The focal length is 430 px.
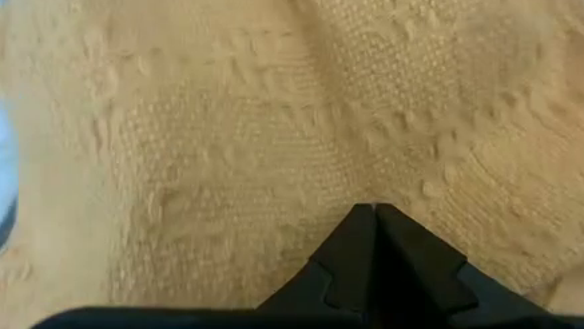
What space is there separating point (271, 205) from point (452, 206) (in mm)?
47

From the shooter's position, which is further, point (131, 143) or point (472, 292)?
point (131, 143)

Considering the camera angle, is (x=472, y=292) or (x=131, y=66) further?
(x=131, y=66)

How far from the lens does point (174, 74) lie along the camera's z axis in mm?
113

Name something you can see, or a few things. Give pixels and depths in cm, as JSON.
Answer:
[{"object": "woven towel", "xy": [290, 80], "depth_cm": 11.3}]

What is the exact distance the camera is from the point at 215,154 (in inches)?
4.41

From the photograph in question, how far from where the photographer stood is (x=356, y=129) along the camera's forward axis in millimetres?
114

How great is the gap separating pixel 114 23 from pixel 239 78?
0.124 feet

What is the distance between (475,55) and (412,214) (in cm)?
4.6

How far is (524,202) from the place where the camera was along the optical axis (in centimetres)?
10.7

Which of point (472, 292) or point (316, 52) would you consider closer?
point (472, 292)

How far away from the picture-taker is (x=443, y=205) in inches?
4.43

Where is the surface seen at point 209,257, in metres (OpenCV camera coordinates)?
(-0.021, 0.024, 0.113)

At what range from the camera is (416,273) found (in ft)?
0.23

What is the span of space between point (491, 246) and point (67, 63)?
0.12 metres

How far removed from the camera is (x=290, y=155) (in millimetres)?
113

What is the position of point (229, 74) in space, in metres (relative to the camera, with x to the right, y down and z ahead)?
(-0.016, -0.023, 0.113)

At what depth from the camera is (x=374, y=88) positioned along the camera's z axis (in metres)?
0.11
